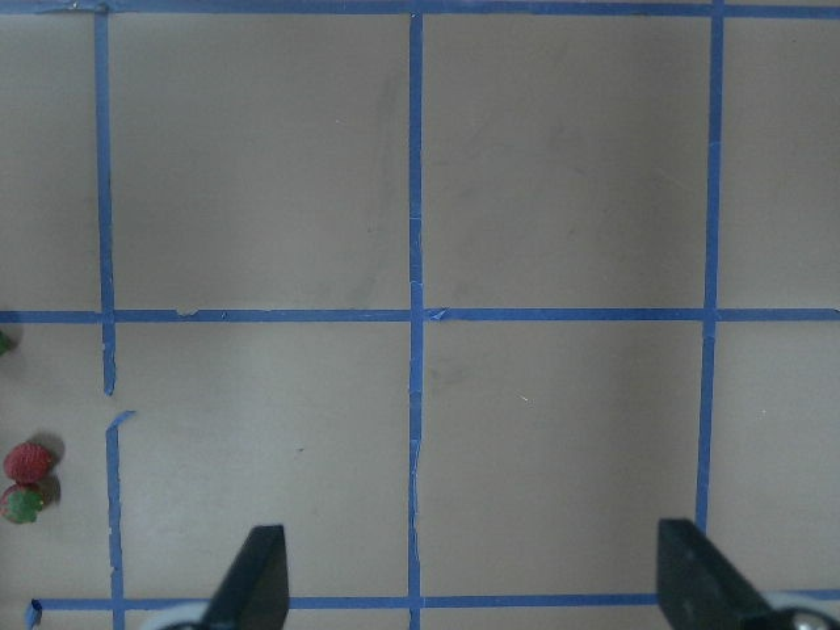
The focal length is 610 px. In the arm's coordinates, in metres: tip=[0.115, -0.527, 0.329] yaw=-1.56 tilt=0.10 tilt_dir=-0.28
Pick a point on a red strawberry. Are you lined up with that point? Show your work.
Red strawberry: pixel (28, 462)
Going straight down, the gripper lands at: (429, 386)
Offset right in the image ≈ -0.313 m
Offset up in the image ≈ -0.050 m
Image right, in the arm's axes = (cos(yaw), sin(yaw)) = (cos(-1.56), sin(-1.56)) = (0.011, -1.000)
Image up, in the arm's axes = (-sin(yaw), cos(yaw)) = (1.000, 0.011)
Move = offset right * image right + offset up * image up = -0.313 * (0.011, -1.000) + (-0.050) * (1.000, 0.011) = (-0.053, 0.312) m
Target = tip + move = (0.115, -0.527) + (-0.053, 0.312) = (0.062, -0.215) m
Length of the move = sqrt((-0.053)^2 + 0.312^2) = 0.316 m
Lined up (within 0.02 m)? 0.316 >= 0.02, so no
